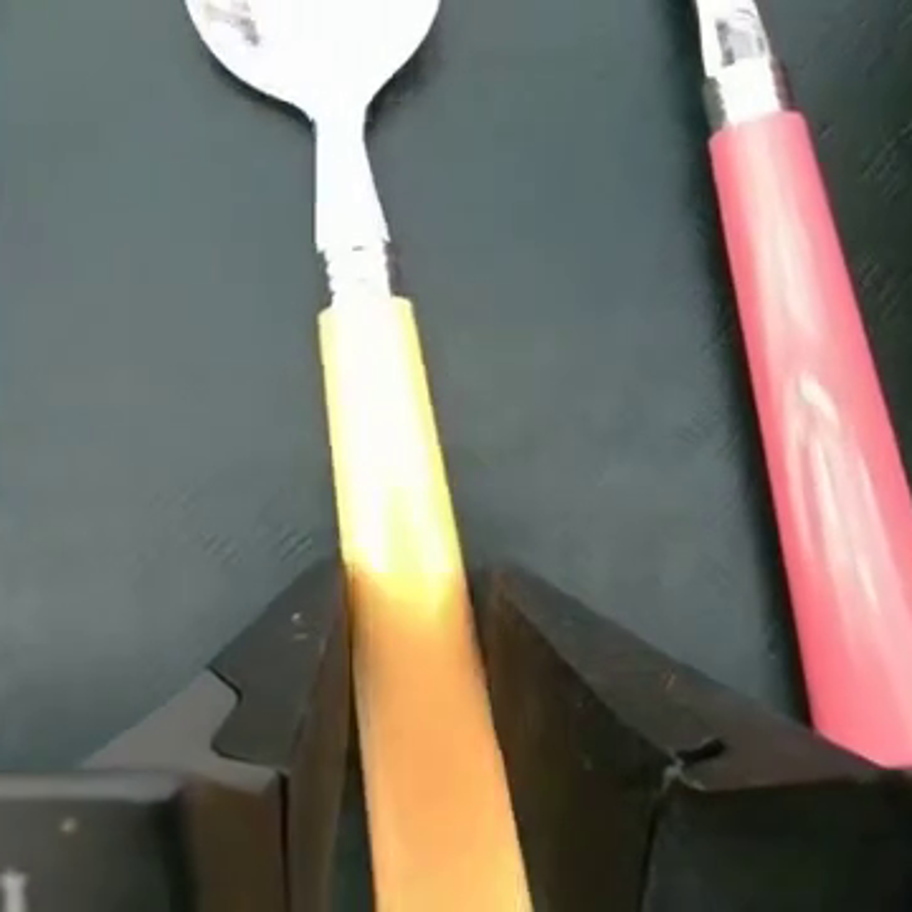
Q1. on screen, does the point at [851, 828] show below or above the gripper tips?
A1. The point at [851, 828] appears below the gripper tips in the camera image.

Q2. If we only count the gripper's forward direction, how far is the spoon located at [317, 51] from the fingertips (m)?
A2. Approximately 0.050 m.

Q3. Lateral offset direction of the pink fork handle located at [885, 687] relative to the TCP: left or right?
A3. Right.

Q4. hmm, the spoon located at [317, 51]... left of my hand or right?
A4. It's left for the spoon located at [317, 51].

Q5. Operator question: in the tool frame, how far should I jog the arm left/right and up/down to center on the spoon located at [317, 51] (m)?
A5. To center the spoon located at [317, 51] on the tool axis, the gripper moves 0.014 m to the left and 0.073 m up.

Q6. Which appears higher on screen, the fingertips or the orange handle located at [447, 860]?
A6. In the photo, the fingertips appear higher than the orange handle located at [447, 860].

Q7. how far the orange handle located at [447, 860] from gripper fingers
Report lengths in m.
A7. Around 0.031 m to the orange handle located at [447, 860].

